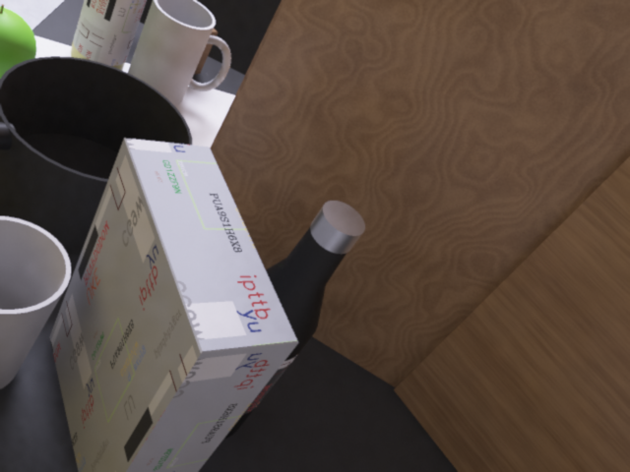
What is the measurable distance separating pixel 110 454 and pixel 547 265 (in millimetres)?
349

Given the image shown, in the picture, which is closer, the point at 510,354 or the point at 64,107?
the point at 510,354

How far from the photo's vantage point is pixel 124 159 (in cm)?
39.0

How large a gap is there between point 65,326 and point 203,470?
0.151 metres

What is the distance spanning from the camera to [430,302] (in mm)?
586

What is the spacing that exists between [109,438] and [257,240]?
0.801 feet

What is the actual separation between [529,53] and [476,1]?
0.167 ft

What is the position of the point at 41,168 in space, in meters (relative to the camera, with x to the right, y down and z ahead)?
(-0.216, -0.053, 0.515)

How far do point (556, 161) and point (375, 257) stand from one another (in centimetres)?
17.3

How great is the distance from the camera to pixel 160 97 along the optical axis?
64.3 cm

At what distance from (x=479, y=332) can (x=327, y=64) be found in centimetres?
26.5

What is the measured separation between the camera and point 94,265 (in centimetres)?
43.0

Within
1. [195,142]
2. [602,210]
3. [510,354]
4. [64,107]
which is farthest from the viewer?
[195,142]

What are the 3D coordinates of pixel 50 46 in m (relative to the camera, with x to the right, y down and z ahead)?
(-0.314, -0.225, 0.774)

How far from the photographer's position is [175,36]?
2.404 ft

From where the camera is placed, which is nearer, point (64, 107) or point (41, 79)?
point (41, 79)

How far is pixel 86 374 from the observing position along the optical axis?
1.453 ft

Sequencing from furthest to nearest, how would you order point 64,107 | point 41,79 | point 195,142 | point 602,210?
point 195,142 → point 64,107 → point 41,79 → point 602,210

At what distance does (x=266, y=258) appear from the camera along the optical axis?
0.612 metres

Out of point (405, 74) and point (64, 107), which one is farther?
point (64, 107)

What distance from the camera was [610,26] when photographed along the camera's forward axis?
425mm

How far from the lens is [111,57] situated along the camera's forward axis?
30.31 inches

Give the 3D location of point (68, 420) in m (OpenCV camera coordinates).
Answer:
(-0.179, 0.134, 0.474)
